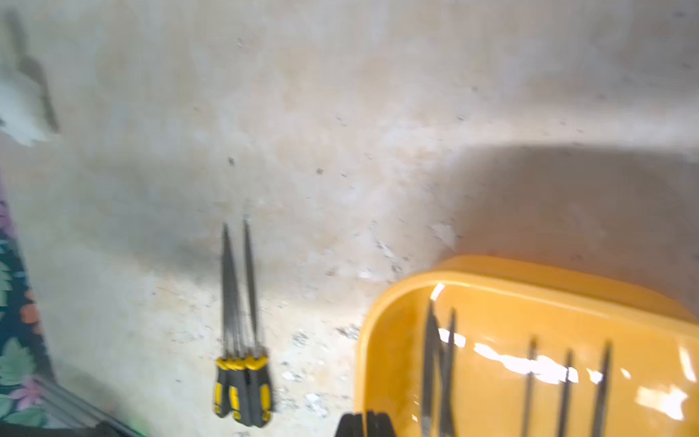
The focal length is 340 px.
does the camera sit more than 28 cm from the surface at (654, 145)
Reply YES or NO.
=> NO
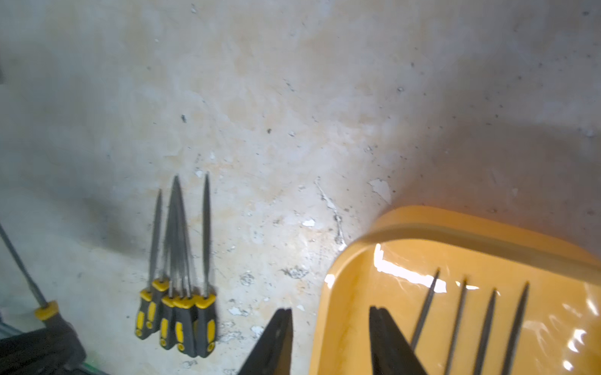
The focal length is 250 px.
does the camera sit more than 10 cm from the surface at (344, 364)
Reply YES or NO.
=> YES
